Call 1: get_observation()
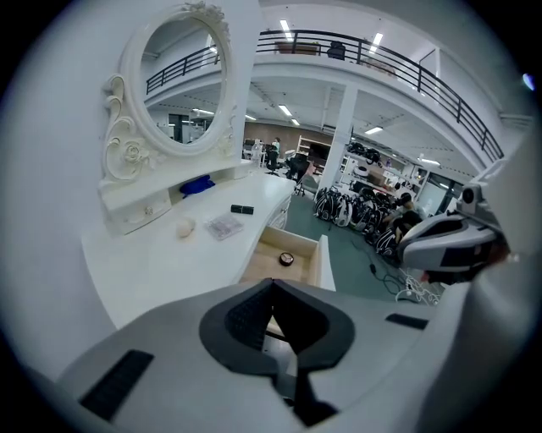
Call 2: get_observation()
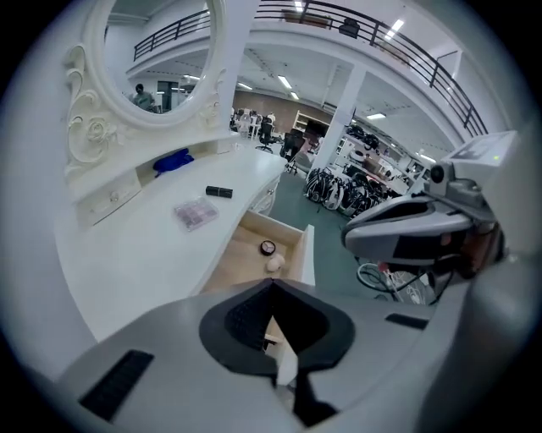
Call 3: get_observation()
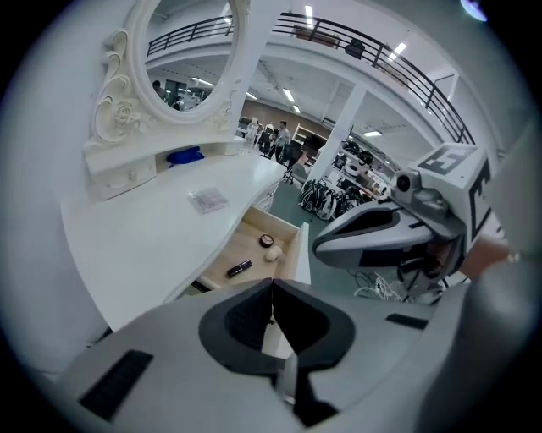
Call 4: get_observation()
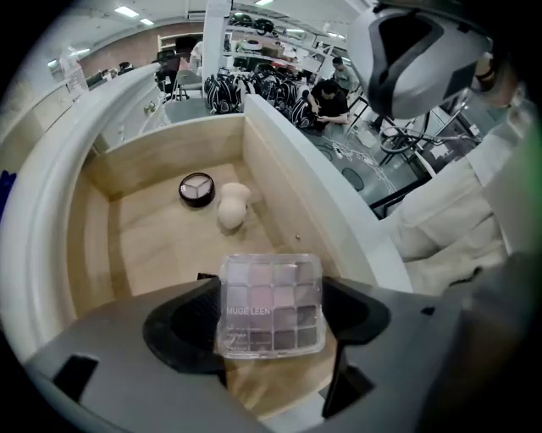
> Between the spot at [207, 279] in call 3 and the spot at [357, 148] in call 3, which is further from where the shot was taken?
spot at [357, 148] in call 3
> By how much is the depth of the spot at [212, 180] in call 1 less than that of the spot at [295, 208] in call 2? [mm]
1202
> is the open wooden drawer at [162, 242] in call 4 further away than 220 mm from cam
no
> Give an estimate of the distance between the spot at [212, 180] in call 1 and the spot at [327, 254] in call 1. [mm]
618
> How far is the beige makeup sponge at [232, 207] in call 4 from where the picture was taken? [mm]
146
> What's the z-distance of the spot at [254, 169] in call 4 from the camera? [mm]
188
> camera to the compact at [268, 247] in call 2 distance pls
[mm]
413
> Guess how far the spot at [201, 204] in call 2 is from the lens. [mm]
294
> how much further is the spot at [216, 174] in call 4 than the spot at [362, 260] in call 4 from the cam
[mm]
118
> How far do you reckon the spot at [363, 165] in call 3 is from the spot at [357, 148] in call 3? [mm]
365
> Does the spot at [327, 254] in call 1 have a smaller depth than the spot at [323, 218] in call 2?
yes
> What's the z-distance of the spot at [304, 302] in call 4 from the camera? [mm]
95
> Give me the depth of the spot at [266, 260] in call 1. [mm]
437
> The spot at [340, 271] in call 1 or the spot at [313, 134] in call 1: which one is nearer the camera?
spot at [340, 271] in call 1
